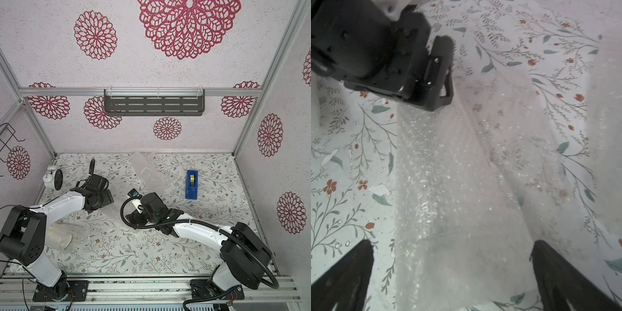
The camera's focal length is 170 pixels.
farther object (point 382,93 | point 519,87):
point 519,87
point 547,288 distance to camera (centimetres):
8.8
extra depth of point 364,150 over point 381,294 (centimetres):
7.0
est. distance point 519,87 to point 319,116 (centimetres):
35.1
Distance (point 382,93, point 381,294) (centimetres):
20.3
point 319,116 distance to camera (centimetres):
27.1
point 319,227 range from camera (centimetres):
21.3
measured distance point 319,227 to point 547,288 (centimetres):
26.4
